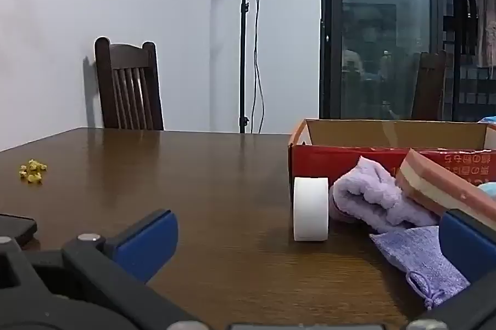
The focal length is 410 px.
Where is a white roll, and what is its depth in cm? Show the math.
Pixel: (310, 190)
Edges: (310, 177), (310, 240)
Span in the image = 240 - 177 = 63 px
Physical span ≈ 5.6 cm
Distance from the camera = focal length · physical span / span in the image = 410 · 5.6 / 63 = 36.4 cm
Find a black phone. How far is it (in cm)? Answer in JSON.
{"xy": [16, 227], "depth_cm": 30.8}
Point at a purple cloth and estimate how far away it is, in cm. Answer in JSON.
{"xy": [413, 249], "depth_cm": 29.7}
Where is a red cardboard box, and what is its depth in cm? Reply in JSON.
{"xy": [480, 153], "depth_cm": 45.0}
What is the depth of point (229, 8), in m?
2.085
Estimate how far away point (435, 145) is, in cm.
67.0
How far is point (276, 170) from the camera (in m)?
0.609
